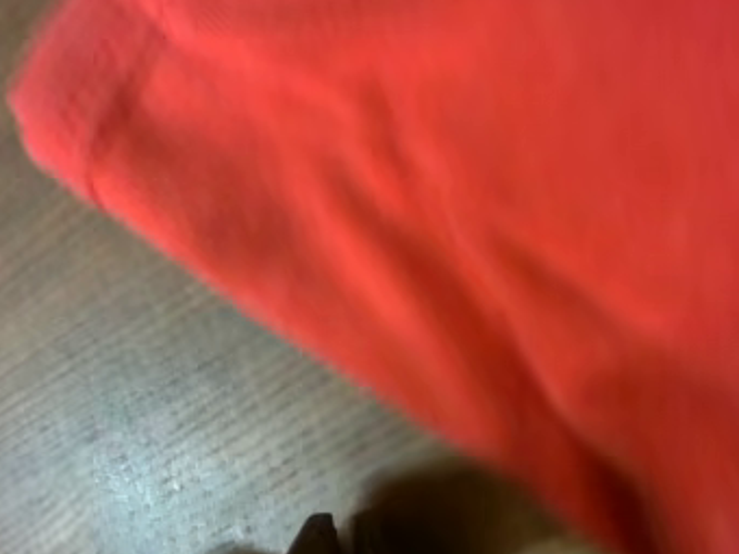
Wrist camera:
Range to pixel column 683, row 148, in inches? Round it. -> 3
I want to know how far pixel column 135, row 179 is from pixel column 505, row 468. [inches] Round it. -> 3
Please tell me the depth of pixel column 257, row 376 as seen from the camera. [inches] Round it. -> 4
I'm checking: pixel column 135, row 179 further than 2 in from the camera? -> yes
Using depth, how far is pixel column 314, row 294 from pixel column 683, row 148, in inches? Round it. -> 2
